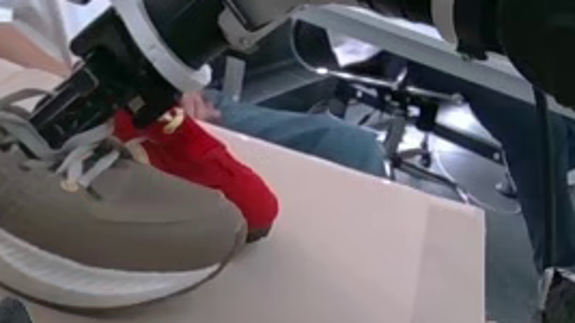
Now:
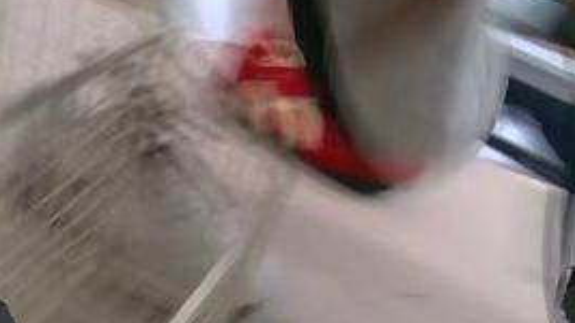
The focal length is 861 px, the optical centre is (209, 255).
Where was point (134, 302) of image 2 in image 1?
out of view
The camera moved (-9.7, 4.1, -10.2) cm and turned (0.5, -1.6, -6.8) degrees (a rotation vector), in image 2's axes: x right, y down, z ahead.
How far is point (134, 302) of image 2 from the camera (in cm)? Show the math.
Same point in image 1: out of view, so can't triangulate
Depth ≈ 40.1 cm
